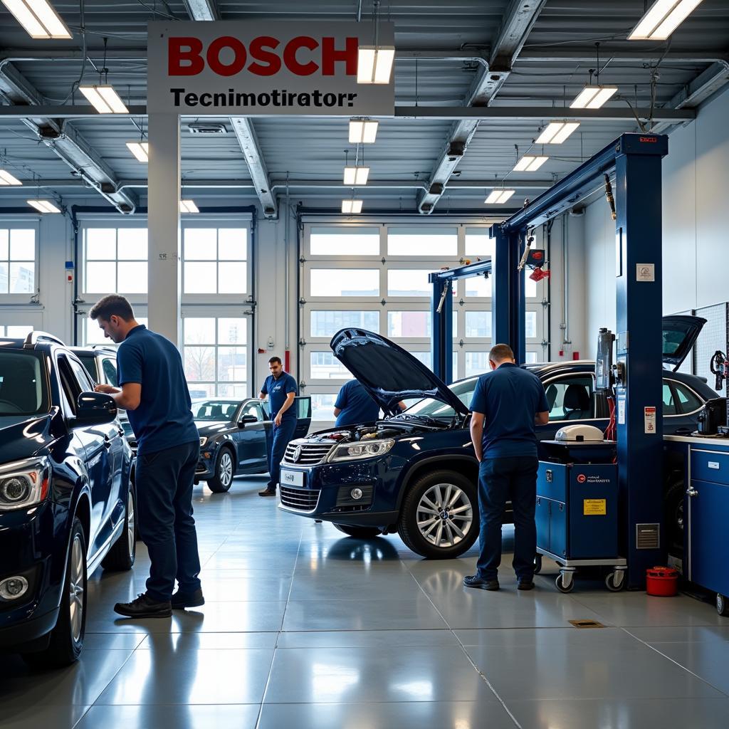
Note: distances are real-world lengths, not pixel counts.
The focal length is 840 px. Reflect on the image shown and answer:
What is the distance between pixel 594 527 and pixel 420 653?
2005 mm

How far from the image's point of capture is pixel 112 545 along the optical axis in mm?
5613

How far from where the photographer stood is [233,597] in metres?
5.61

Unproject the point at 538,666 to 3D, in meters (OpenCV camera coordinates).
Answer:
(0.85, 1.47, 4.09)

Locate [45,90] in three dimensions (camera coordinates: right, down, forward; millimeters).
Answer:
(-5228, -4482, 13734)

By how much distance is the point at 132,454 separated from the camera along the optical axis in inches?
271

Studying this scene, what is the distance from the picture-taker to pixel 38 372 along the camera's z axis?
4422mm

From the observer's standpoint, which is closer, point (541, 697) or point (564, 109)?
point (541, 697)

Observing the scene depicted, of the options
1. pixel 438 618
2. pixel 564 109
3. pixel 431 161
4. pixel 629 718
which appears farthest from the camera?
pixel 431 161

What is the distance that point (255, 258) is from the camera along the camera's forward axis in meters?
20.2

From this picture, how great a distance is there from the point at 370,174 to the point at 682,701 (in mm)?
16173

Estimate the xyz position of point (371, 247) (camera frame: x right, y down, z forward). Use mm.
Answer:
(181, -2834, 20297)

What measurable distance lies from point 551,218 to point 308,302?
12.0 metres

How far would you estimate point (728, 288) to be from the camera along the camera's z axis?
13195 mm

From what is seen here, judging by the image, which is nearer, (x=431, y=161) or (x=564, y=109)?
(x=564, y=109)

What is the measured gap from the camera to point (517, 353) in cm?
983

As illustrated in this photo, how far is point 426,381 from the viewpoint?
7105 millimetres

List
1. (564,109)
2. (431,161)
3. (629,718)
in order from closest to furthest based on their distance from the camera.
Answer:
(629,718) < (564,109) < (431,161)

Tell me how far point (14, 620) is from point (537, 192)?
61.4ft

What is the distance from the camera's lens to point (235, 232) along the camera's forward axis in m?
20.5

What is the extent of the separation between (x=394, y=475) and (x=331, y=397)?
43.8ft

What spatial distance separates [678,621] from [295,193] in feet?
55.0

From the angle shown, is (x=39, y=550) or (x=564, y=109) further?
(x=564, y=109)
